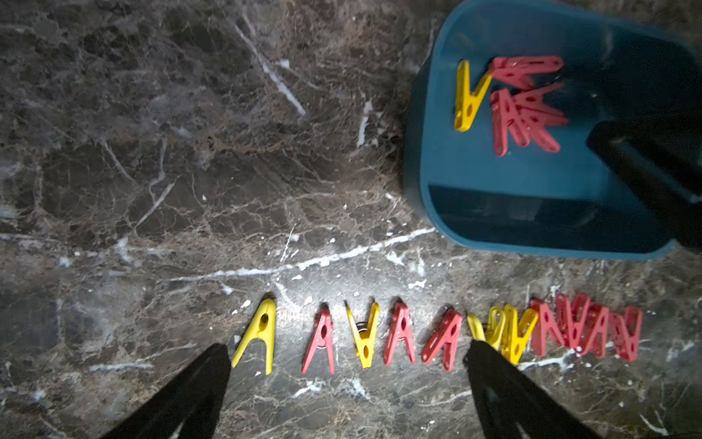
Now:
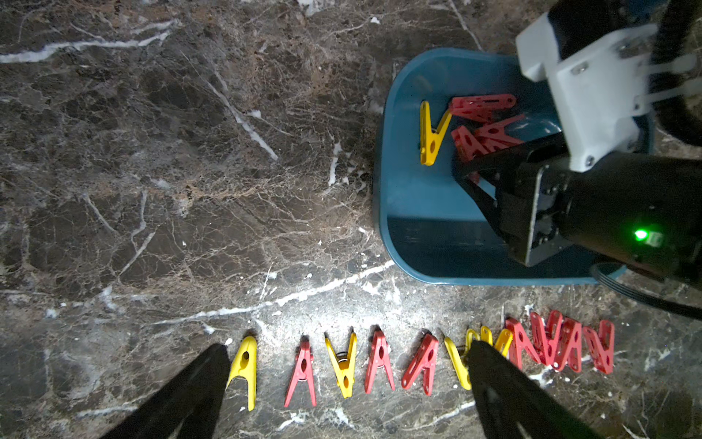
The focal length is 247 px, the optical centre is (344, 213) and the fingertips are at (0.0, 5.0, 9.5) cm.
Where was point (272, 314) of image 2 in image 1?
[292, 278]
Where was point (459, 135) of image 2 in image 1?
[499, 99]
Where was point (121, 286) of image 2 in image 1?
[137, 239]
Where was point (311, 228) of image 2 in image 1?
[336, 191]
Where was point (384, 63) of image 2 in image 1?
[422, 18]
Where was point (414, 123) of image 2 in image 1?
[451, 84]
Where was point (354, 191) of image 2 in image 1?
[383, 154]
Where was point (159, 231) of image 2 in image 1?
[178, 182]
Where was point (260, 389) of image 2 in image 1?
[277, 354]
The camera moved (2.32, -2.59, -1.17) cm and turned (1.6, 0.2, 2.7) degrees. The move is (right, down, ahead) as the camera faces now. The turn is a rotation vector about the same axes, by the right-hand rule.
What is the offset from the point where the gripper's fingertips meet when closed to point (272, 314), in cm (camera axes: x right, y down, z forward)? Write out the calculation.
In image 1: (292, 278)
Lens distortion: small, but non-square pixels can throw off triangulation
Depth ≈ 23.3 cm
Right of the camera ≈ -6.9 cm
Down from the camera ≈ 9.0 cm
Offset = (right, down, depth) − fingertips = (-6.9, 9.0, 23.3) − (0.0, 5.0, 9.5) = (-6.9, 4.0, 13.8) cm
Between the fingers? no
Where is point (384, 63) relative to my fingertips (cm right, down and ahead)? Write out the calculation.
In image 1: (422, 18)
Lens distortion: small
Corrected for the turn = (422, 18) rotated by (-1.6, -0.2, -2.7) degrees = (410, 26)
Disparity in y = 26 − 63 = -37 px
Pixels from centre = 26 − 213 = -187 px
Depth = (focal length × move down − pixels from centre × move ahead) ÷ disparity = (247 × (-2.59) − (-187) × (-1.17)) ÷ (-37) = (-639.73 − 218.79) ÷ (-37) = -858.52 ÷ (-37) = 23.2 cm
Right of the camera ≈ 3.7 cm
Down from the camera ≈ -13.2 cm
Offset = (right, down, depth) − fingertips = (3.7, -13.2, 23.2) − (0.0, 5.0, 9.5) = (3.7, -18.2, 13.7) cm
Between the fingers? no
